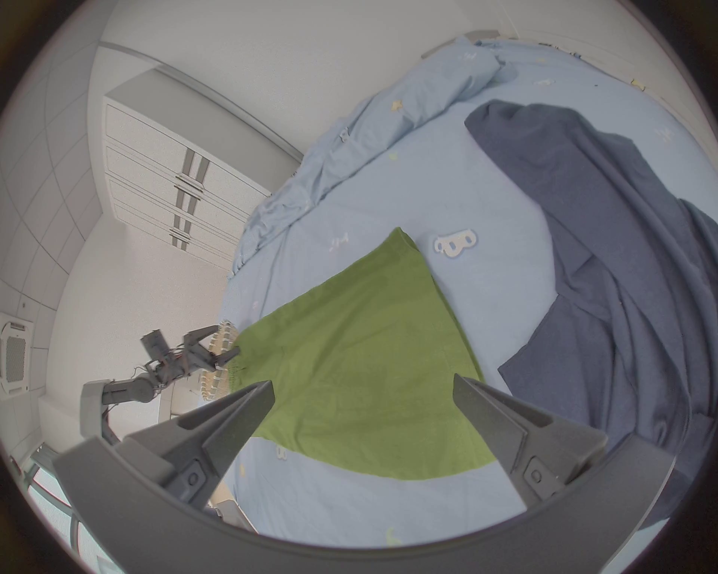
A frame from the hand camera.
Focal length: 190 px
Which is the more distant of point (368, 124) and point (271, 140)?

point (271, 140)

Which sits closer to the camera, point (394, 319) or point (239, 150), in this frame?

point (394, 319)

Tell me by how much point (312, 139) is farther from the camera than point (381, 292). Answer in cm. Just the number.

101.4

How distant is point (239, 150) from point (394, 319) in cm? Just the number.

152.6

